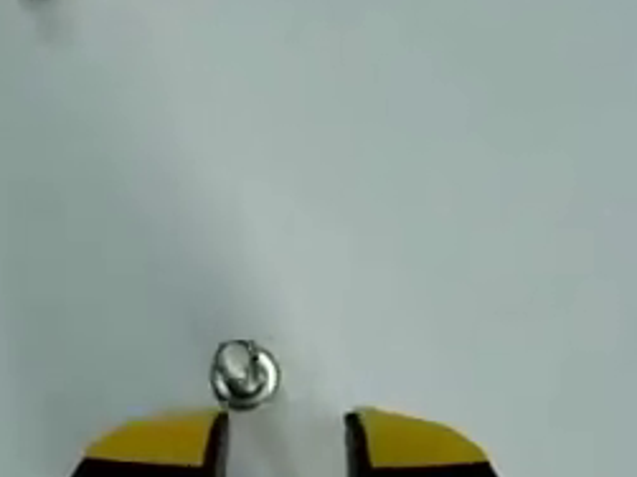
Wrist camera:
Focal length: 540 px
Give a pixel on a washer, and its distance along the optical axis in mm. x=244, y=376, 156 millimetres
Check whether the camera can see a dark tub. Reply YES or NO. NO
